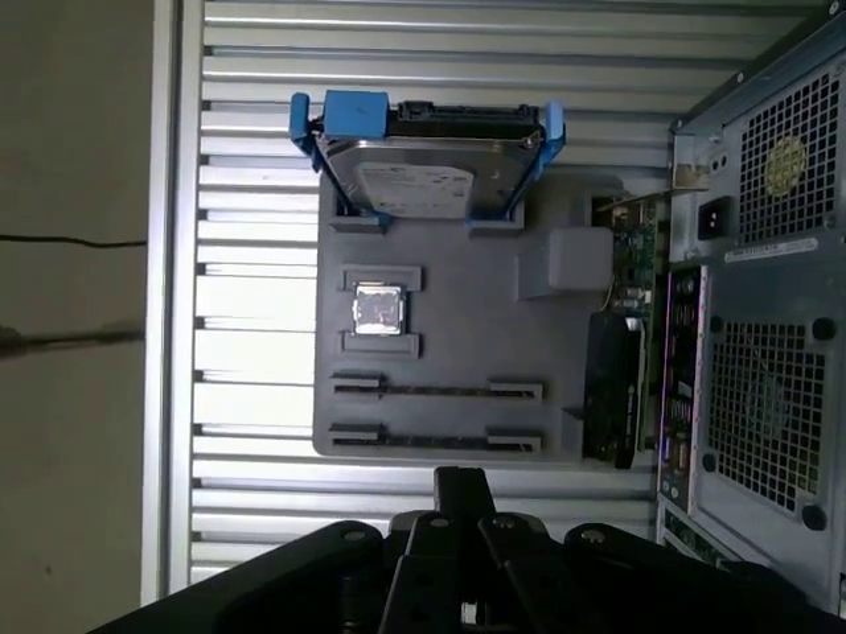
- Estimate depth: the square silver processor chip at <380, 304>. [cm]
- 35.9 centimetres
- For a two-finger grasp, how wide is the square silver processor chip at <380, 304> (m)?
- 0.034 metres
